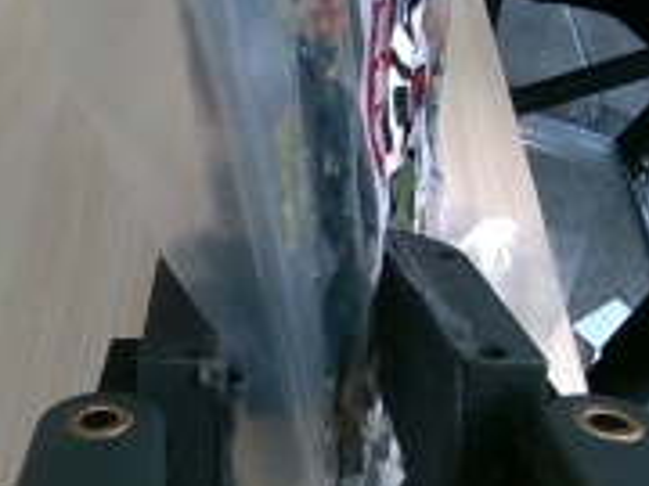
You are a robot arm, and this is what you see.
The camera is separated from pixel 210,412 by 81 millimetres.
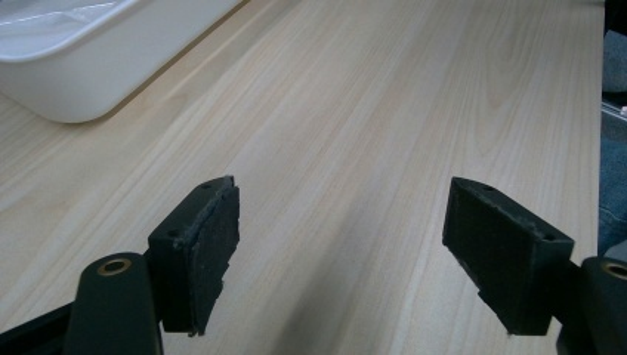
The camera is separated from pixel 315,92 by 197 millimetres.
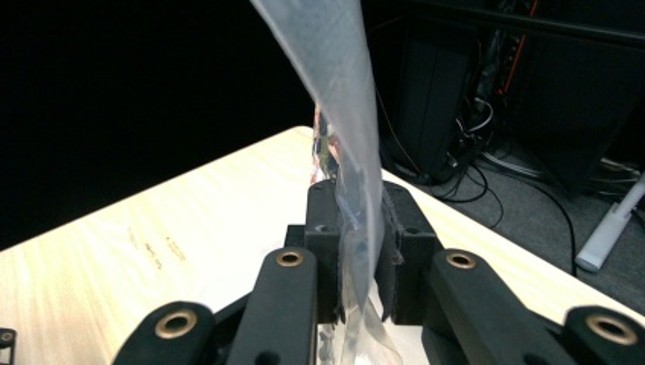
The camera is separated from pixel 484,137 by 1549 millimetres.
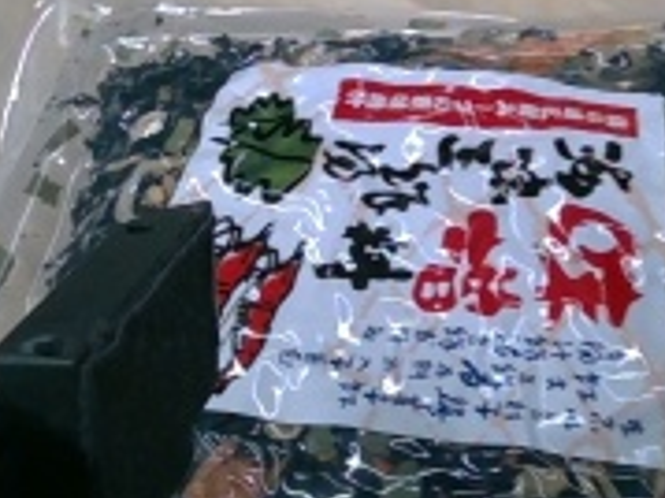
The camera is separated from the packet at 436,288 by 179 millimetres.
